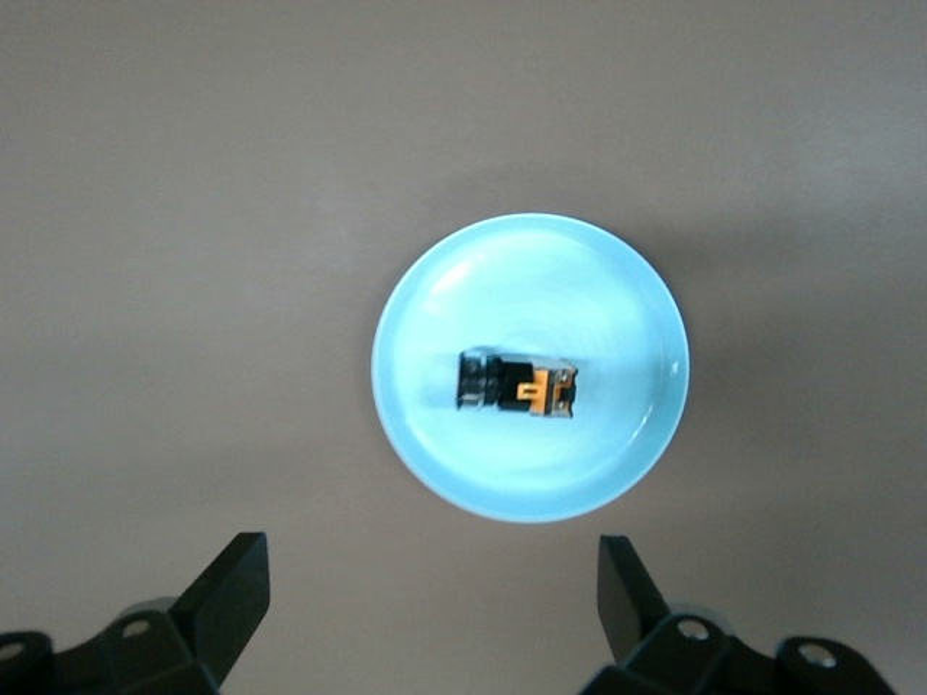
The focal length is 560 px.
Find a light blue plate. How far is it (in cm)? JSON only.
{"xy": [542, 285], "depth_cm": 33.3}
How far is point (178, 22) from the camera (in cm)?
32.9
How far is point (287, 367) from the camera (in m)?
0.36
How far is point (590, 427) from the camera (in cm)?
34.8
